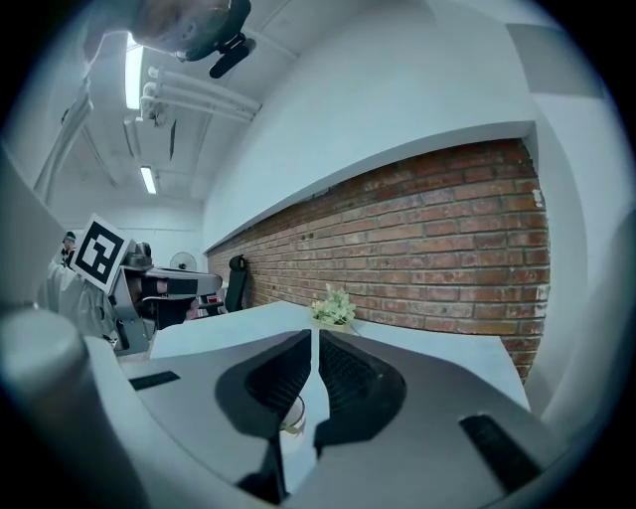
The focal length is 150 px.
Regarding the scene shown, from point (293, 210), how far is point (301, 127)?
1.751 ft

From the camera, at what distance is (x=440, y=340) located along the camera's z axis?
37.6 cm

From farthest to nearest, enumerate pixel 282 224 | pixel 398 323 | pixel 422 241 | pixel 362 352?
1. pixel 282 224
2. pixel 398 323
3. pixel 422 241
4. pixel 362 352

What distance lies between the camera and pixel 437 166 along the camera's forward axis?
0.421m

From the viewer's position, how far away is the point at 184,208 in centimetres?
338.5

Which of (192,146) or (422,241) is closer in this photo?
(422,241)

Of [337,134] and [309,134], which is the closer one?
[337,134]

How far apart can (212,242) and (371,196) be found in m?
2.894

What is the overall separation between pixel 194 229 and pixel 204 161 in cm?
208.6

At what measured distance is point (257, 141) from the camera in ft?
3.874

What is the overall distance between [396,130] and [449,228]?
15.36 inches

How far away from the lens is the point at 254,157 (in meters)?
1.192

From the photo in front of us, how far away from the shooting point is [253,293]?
4.811 ft

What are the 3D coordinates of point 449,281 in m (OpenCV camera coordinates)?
(0.467, 0.096, 0.415)

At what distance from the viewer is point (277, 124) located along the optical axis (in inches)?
37.00

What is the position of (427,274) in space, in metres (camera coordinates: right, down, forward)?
(0.409, 0.075, 0.470)

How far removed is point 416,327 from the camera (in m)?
0.483
